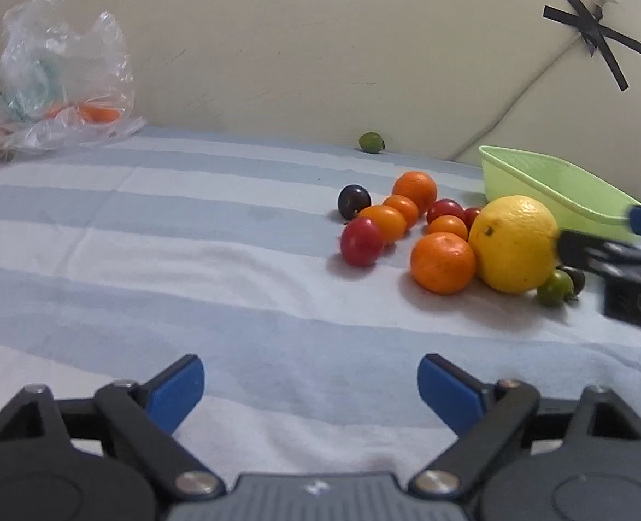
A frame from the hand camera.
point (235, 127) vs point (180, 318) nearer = point (180, 318)
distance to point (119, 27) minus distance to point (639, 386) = 235 mm
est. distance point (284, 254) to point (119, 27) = 422 mm
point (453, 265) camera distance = 235 mm
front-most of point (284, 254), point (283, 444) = point (283, 444)
